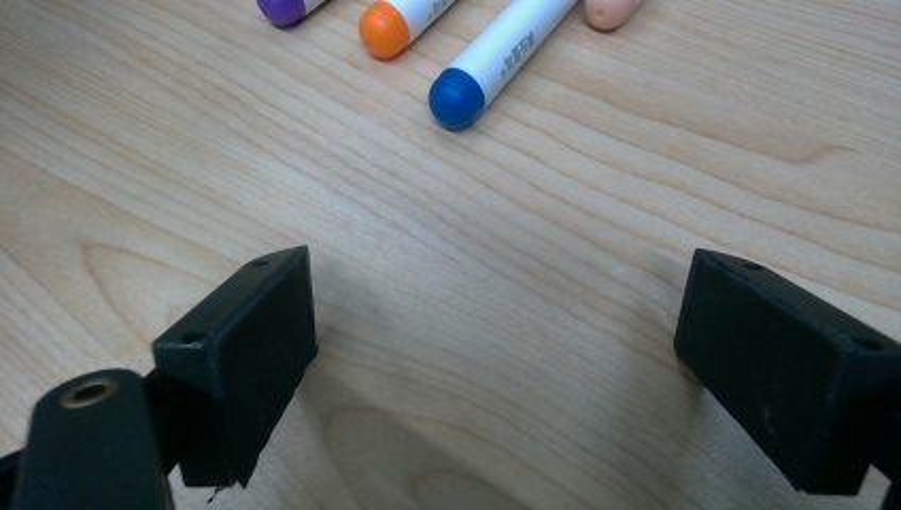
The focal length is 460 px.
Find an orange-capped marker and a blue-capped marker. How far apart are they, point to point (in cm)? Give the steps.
Orange-capped marker: pixel (385, 39), depth ≈ 13.5 cm
Blue-capped marker: pixel (468, 86), depth ≈ 12.1 cm
Offset in the image plane ≈ 3.1 cm
Depth offset = 13.5 − 12.1 = 1.4 cm
Total distance = √(offset in the image plane² + depth offset²) = √(3.1² + 1.4²) = 3.4 cm
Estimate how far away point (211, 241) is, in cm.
11.5
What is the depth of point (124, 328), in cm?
10.5
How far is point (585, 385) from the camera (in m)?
0.10
